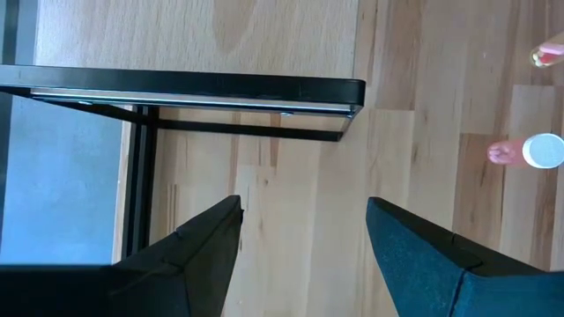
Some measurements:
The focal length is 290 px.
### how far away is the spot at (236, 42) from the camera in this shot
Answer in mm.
157 mm

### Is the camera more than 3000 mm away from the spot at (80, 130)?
No

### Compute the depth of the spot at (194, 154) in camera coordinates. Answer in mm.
314 mm

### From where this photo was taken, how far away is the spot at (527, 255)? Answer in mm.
266 mm

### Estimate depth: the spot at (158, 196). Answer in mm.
319 mm

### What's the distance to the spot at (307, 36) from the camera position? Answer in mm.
151 mm

